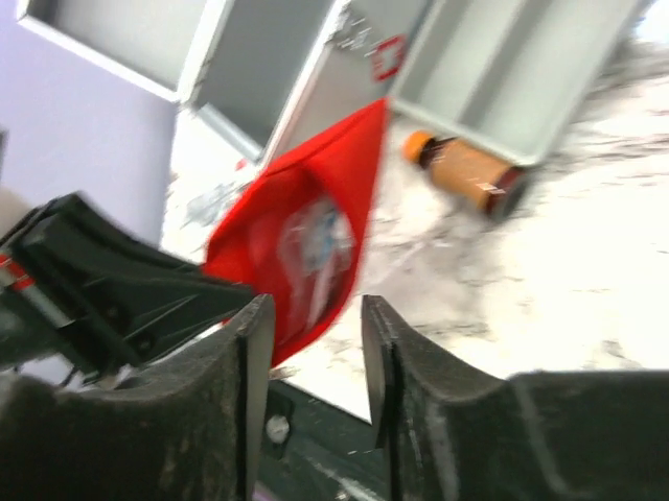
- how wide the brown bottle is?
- roughly 3.5 centimeters
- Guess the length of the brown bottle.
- roughly 10.0 centimeters
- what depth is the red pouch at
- roughly 26.3 centimeters
